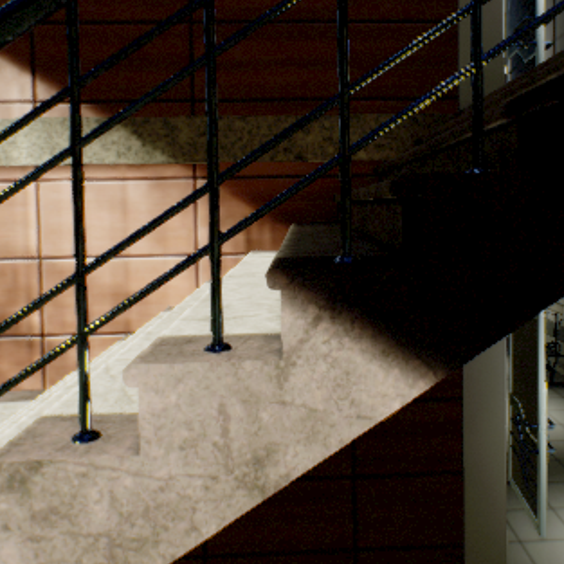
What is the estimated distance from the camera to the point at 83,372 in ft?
4.04

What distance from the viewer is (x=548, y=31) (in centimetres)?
914

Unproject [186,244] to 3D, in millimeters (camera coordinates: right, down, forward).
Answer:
(-606, -269, 3814)

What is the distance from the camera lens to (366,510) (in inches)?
158

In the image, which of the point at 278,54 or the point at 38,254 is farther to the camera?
the point at 38,254

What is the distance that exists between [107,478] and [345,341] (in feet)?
1.70

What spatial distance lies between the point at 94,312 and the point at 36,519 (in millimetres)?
2833

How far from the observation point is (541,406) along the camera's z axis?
492 cm

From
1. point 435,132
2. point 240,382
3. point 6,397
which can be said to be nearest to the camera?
point 240,382

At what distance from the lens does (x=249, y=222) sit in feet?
3.87

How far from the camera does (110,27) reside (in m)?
3.64

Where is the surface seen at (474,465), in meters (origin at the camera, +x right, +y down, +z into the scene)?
(1.31, 1.21, 3.92)

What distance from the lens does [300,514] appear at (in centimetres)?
404

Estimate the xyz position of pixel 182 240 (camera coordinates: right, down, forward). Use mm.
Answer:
(-629, -292, 3812)

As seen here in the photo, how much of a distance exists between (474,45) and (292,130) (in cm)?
41

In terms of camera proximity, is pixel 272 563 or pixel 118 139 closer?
pixel 118 139

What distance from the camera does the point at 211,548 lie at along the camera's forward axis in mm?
4089

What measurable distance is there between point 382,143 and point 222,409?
287 centimetres

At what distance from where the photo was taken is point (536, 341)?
16.3 feet

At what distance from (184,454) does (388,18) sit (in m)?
3.28

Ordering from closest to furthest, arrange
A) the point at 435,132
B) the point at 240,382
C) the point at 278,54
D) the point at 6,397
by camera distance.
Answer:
the point at 240,382
the point at 435,132
the point at 278,54
the point at 6,397

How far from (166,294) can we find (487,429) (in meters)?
2.31

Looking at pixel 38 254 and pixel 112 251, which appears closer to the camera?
pixel 112 251
